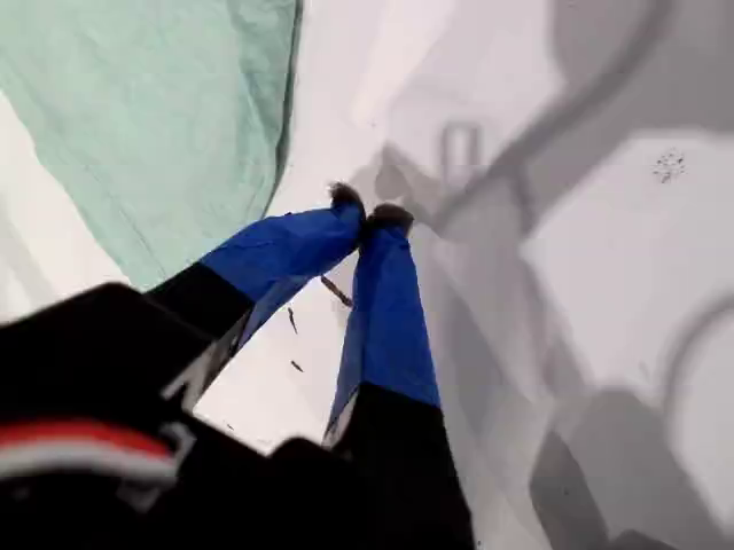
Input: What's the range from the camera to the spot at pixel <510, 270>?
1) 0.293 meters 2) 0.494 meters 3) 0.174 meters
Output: 3) 0.174 meters
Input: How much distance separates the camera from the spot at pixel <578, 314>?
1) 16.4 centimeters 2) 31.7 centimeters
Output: 1) 16.4 centimeters
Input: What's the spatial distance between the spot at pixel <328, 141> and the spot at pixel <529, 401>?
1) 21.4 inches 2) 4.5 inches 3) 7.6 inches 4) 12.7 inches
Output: 2) 4.5 inches
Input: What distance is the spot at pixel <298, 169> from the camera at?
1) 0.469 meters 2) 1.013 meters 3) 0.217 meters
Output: 3) 0.217 meters
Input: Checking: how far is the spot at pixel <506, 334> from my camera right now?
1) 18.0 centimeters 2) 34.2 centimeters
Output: 1) 18.0 centimeters
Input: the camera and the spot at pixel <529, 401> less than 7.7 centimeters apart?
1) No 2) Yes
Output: 1) No
